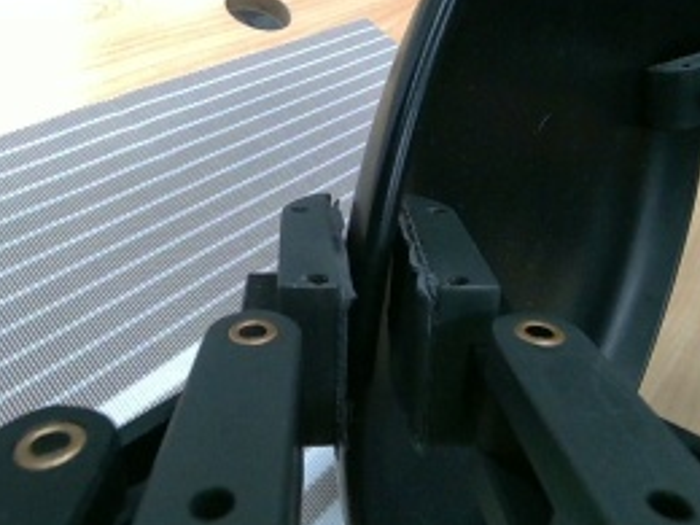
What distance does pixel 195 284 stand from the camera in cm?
27.6

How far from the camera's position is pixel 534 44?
162 millimetres

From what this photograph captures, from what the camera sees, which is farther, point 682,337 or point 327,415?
point 682,337

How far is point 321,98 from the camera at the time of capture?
0.39 metres

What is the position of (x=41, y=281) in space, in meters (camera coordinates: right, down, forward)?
(-0.136, 0.008, 0.251)

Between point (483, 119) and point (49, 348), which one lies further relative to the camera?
point (49, 348)

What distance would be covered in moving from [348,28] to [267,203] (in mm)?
200

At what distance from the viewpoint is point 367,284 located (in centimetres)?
9.3

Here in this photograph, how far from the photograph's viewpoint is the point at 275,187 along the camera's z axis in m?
0.33

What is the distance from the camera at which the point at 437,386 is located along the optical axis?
83 millimetres

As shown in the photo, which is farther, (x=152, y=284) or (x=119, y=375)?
(x=152, y=284)

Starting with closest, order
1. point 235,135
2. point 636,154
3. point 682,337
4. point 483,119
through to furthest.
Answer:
point 483,119, point 636,154, point 235,135, point 682,337

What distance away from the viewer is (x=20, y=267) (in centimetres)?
25.1

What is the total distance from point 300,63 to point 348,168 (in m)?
0.10

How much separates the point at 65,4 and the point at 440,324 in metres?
0.38

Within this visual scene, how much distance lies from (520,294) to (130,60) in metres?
0.28

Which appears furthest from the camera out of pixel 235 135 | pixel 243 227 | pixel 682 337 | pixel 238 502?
pixel 682 337

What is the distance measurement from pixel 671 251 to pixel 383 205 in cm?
19.4

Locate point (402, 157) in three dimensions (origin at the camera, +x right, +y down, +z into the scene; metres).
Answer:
(0.008, -0.017, 0.093)

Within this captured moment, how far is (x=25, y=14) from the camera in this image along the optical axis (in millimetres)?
341

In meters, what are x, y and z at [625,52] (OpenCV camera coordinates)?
(0.092, -0.070, 0.197)

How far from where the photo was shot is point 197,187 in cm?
30.9

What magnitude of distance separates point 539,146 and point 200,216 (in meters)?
0.18
